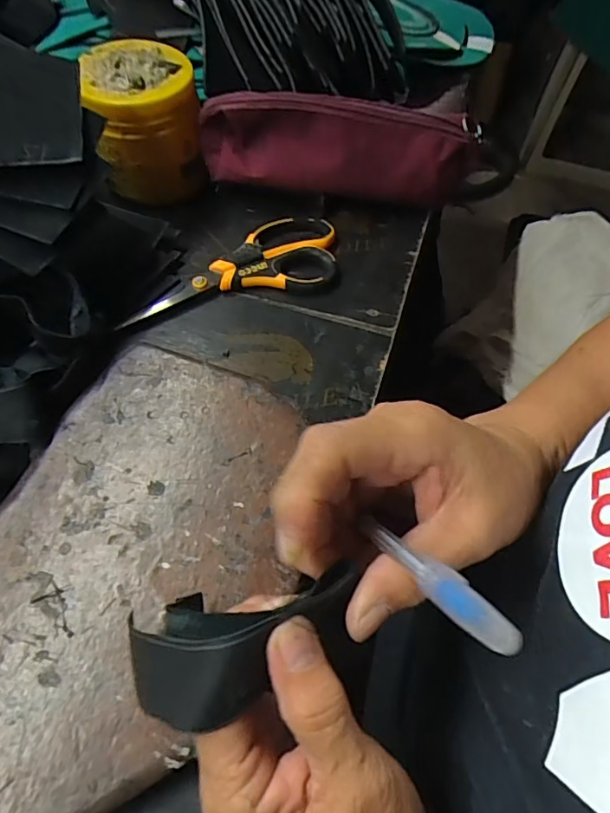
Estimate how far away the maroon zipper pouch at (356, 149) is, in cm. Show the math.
Opposite edges: (200, 126), (477, 160)
Physical size ≈ 23.2 cm
Apparent size = √((477 − 200)² + (160 − 126)²) = 279 px
Focal length ≈ 530 px
Depth = focal length × physical size ÷ apparent size = 530 × 23.2 ÷ 279 = 44.1 cm
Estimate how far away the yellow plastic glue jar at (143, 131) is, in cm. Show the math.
Opposite edges: (143, 40), (143, 204)
Physical size ≈ 13.8 cm
Apparent size = 204 − 40 = 164 px
Depth = focal length × physical size ÷ apparent size = 530 × 13.8 ÷ 164 = 44.6 cm
